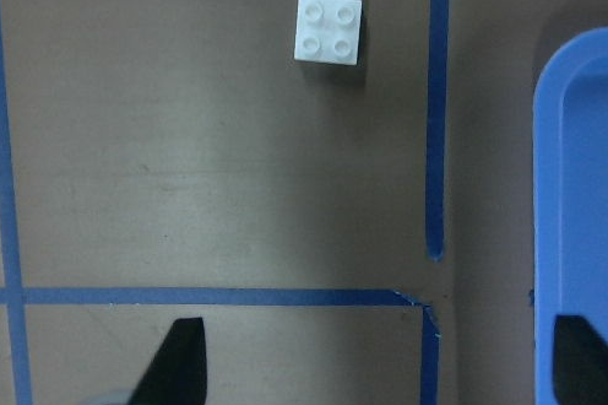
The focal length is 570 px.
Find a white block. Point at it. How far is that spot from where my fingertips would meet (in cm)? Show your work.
Where the fingertips would meet: at (381, 323), depth ≈ 16.0 cm
White block: at (327, 21), depth ≈ 28.9 cm
Forward = object depth − fingertip depth = 28.9 − 16.0 = 12.9 cm
Right of the fingertips ≈ -1.7 cm
Down from the fingertips ≈ -10.7 cm
Distance = √(forward² + right² + down²) = √(12.9² + (-1.7)² + (-10.7)²) = 16.8 cm
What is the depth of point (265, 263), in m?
0.326
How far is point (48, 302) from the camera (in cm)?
33.1
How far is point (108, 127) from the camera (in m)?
0.316
